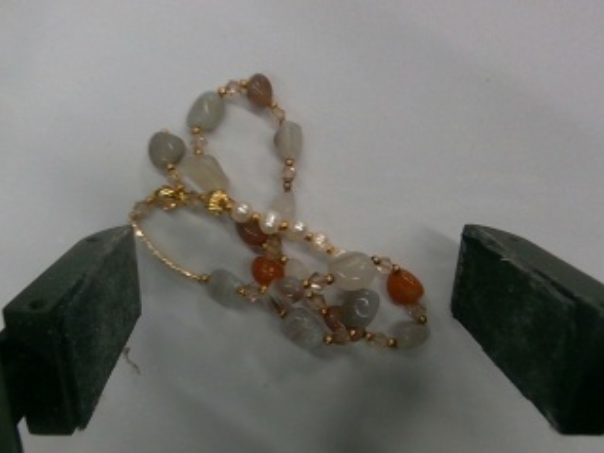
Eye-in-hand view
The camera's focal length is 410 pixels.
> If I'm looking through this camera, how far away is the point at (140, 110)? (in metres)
About 0.11 metres
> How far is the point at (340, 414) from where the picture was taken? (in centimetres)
About 11 centimetres
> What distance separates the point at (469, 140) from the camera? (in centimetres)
About 11 centimetres
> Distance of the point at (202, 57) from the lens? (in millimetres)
About 109 millimetres
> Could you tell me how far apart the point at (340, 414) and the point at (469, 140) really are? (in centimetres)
About 8 centimetres
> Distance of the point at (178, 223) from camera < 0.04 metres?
Nope
